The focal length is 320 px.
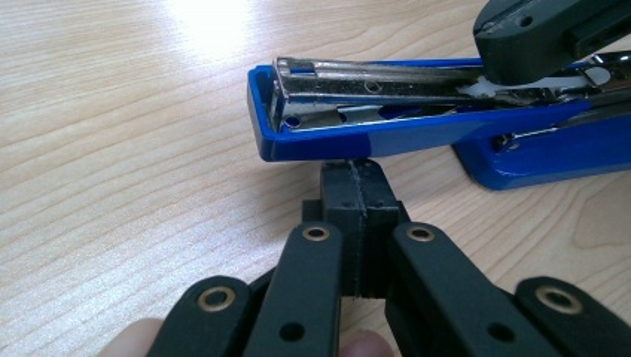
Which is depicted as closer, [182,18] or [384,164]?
[384,164]

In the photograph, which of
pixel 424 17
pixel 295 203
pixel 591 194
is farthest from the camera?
pixel 424 17

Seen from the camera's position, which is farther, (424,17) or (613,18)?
(424,17)

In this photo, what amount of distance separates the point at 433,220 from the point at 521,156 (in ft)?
0.143

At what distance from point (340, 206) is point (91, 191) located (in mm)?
86

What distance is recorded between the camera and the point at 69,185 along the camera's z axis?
103 mm

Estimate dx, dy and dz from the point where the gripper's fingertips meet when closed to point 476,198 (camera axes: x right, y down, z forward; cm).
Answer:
(5.2, 0.6, 1.2)

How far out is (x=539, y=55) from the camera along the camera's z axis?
0.280 ft

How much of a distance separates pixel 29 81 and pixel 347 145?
4.89 inches

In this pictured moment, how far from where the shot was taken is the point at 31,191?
10.0 centimetres

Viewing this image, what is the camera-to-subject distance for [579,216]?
0.127 metres

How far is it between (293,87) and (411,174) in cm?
7.0

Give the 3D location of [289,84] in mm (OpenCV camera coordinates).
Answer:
(-6, -21, 72)

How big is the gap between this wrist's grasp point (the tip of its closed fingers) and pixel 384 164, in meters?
0.023

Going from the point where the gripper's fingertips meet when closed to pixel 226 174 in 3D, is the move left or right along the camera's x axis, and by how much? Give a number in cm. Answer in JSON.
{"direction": "left", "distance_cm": 4.1}

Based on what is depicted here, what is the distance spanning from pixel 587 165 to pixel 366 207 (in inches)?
4.66

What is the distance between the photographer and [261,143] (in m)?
0.073

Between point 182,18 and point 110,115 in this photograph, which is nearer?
point 110,115

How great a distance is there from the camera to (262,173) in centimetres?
11.5

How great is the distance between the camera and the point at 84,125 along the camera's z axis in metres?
0.114

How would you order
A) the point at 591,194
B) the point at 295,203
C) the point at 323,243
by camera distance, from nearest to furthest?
the point at 323,243 → the point at 295,203 → the point at 591,194

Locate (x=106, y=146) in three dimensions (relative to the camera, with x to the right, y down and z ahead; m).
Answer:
(-0.072, -0.011, 0.111)

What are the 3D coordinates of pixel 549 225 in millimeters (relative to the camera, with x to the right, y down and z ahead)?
(90, 18, 123)

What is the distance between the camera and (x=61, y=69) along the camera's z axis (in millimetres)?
124

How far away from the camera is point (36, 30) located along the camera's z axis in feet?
0.430

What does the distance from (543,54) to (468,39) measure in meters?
0.100

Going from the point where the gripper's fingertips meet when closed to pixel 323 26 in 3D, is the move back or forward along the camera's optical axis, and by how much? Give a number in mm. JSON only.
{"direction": "forward", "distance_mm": 48}
